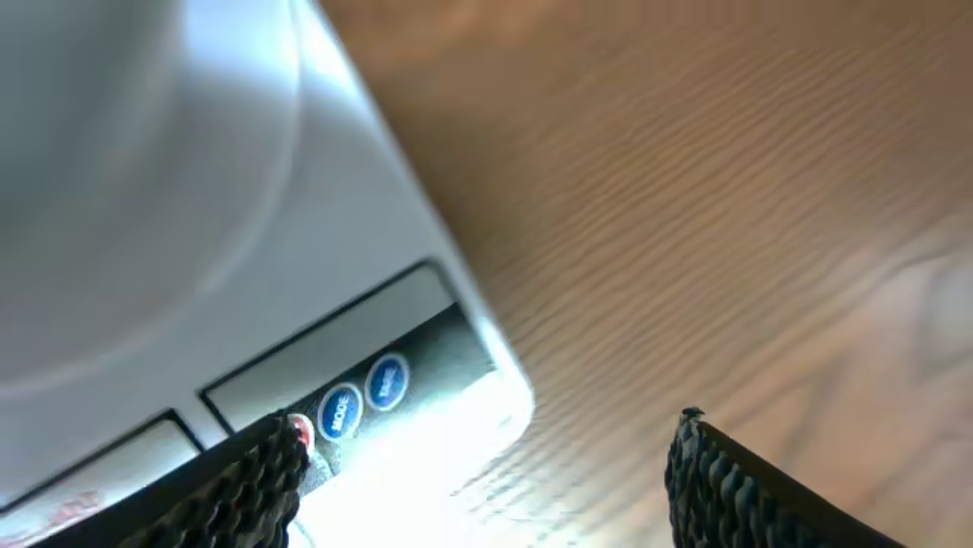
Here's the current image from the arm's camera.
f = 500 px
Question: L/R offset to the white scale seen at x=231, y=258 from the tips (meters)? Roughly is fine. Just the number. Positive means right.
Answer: -0.06

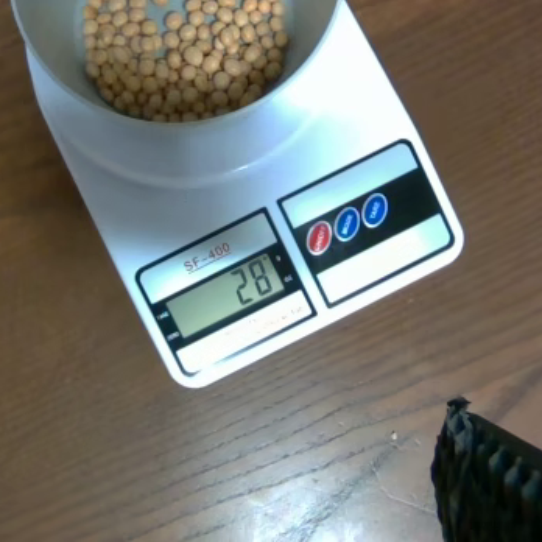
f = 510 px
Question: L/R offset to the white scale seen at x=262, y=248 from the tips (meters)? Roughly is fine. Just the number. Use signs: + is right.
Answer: 0.03

